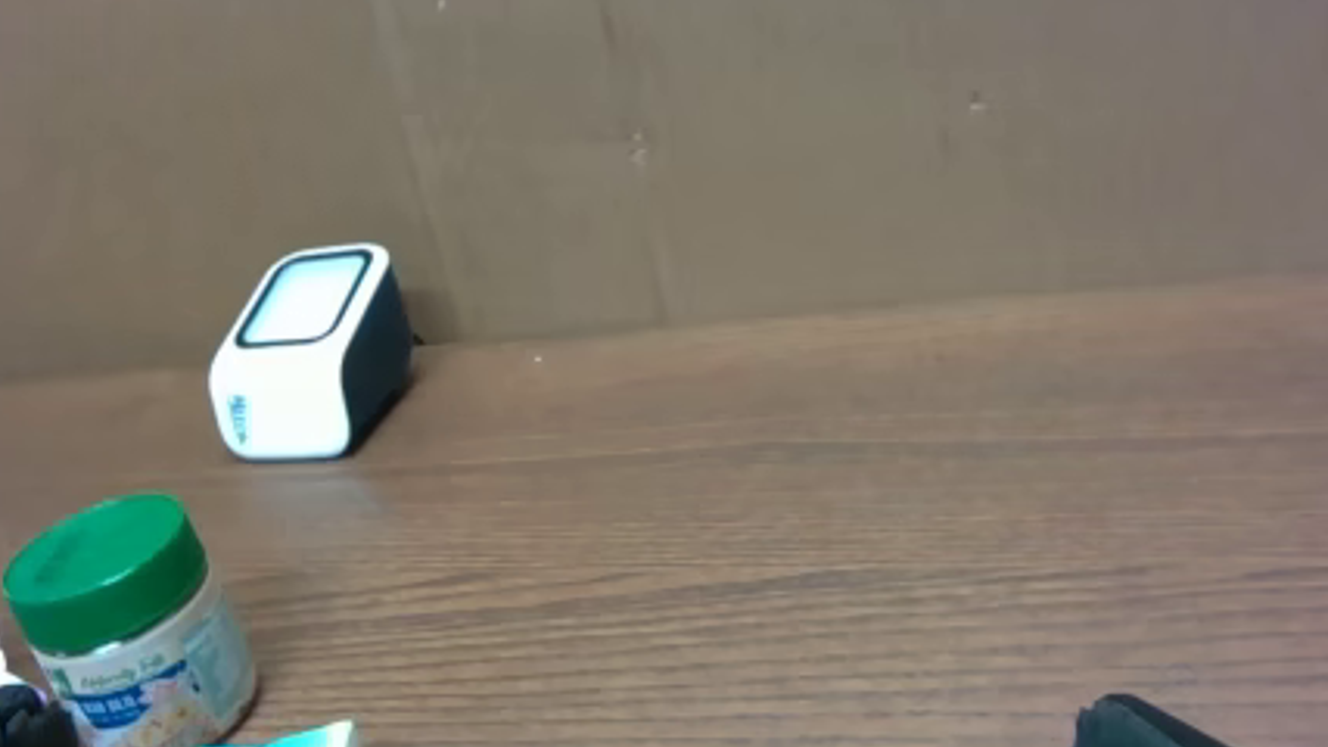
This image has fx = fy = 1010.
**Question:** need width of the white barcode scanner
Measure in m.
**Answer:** 0.12

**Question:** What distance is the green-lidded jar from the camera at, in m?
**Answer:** 0.34

